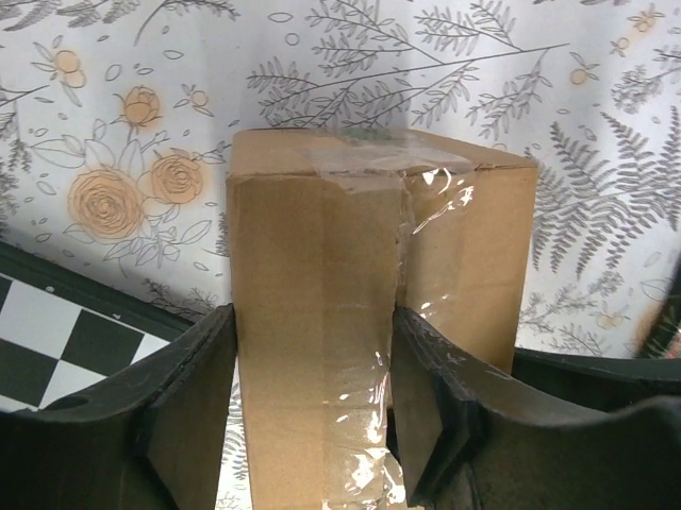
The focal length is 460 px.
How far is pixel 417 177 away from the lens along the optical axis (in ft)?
0.425

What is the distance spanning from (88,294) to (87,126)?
8.7 cm

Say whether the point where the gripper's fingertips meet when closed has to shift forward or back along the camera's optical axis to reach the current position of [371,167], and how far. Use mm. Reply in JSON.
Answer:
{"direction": "back", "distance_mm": 19}

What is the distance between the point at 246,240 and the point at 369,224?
3.5 centimetres

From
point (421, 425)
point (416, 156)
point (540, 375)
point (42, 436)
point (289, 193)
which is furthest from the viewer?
point (540, 375)

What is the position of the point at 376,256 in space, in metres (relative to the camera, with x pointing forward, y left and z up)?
(0.133, -0.010, 0.000)

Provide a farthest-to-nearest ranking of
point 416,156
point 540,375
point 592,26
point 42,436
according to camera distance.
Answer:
1. point 592,26
2. point 540,375
3. point 416,156
4. point 42,436

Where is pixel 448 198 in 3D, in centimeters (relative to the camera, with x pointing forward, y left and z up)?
(13.4, -3.1, 1.7)

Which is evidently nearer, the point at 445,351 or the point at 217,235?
the point at 445,351

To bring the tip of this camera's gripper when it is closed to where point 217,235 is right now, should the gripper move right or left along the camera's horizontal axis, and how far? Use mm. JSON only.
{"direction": "left", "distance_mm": 62}

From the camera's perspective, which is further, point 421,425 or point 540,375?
point 540,375

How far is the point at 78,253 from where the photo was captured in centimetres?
24.8

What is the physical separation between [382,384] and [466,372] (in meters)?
0.062

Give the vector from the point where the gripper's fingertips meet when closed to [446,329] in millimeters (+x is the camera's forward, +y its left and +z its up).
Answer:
(3, -42, -5)

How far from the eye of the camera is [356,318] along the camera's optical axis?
137 mm

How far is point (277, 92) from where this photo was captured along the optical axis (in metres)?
0.235

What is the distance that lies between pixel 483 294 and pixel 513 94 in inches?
5.90

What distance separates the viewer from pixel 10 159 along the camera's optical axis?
0.228 m

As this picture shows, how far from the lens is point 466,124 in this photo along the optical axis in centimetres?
25.4

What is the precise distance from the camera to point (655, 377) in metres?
0.165

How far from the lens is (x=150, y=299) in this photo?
0.263 metres

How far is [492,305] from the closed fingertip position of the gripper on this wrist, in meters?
0.058

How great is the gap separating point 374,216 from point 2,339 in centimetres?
22.7

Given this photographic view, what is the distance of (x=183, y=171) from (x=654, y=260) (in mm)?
298

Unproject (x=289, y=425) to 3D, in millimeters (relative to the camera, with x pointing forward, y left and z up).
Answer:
(146, 16, -55)

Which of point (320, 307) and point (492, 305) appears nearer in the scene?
point (320, 307)

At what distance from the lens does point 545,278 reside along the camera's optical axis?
0.966 ft
